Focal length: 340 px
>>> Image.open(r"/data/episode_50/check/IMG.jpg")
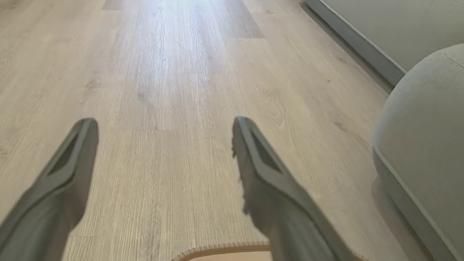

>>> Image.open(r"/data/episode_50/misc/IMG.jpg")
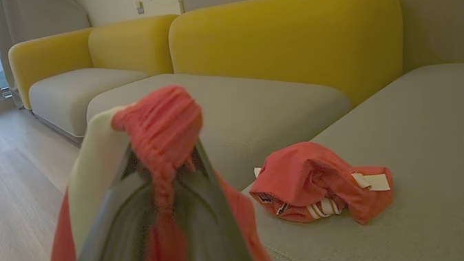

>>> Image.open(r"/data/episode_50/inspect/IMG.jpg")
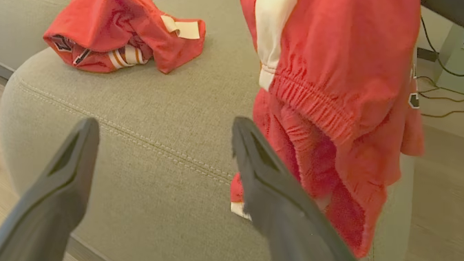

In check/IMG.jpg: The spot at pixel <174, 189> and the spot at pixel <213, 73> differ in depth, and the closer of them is the spot at pixel <174, 189>.
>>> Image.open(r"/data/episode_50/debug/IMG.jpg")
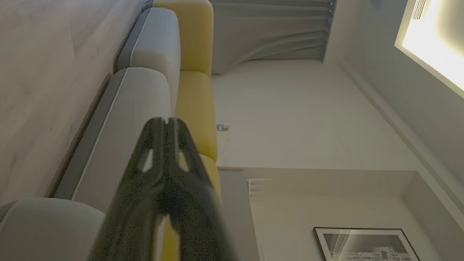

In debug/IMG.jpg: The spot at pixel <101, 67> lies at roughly 1.657 metres from the camera.
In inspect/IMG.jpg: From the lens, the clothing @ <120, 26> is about 0.398 metres away.
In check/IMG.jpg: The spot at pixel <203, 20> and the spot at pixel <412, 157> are 1.100 metres apart.
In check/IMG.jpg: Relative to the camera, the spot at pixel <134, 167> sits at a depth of 0.761 metres.
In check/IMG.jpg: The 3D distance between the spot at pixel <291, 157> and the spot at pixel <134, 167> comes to 0.372 metres.
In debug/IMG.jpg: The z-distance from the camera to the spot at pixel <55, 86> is 1.095 metres.
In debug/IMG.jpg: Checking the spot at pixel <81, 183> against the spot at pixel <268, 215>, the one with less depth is the spot at pixel <81, 183>.
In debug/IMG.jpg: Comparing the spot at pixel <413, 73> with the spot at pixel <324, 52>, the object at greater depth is the spot at pixel <324, 52>.
